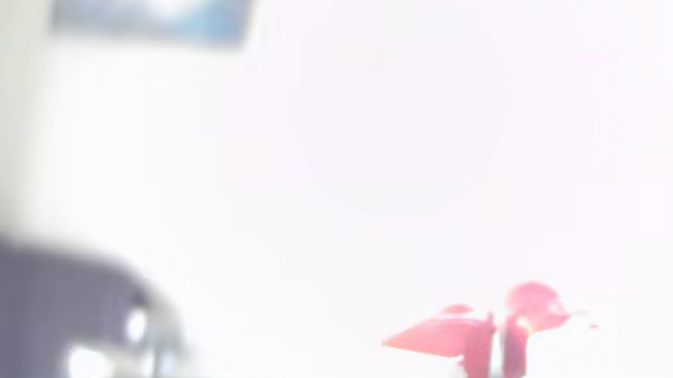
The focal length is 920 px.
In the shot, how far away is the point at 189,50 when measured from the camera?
1365 millimetres

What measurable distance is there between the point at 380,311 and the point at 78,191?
0.493 m

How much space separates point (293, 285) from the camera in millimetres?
1351

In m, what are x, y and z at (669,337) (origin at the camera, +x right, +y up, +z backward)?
(0.514, -0.240, -1.344)

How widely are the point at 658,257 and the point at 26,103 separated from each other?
1013 mm

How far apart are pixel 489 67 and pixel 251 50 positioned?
0.359 meters

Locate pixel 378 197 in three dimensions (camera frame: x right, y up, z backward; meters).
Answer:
(0.062, -0.013, -1.356)

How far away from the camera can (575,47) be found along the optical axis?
1.364 meters

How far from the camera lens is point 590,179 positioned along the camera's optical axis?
4.447 feet

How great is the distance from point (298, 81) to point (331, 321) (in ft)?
1.184

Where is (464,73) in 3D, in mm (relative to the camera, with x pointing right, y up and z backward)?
(191, 174, -1363)

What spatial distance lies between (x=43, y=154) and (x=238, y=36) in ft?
1.177

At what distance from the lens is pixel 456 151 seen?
1.358 metres

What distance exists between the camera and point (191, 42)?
1365 mm

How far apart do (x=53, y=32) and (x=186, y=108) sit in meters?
0.255

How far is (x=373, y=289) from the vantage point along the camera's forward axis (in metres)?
1.351

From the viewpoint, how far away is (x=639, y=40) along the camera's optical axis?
1.365 metres

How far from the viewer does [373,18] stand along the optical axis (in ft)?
4.482
